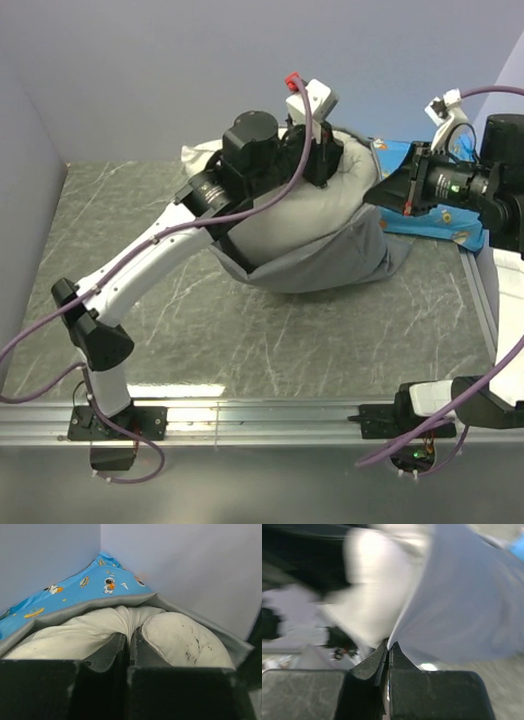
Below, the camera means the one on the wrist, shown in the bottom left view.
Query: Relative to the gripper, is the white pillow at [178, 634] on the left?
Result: no
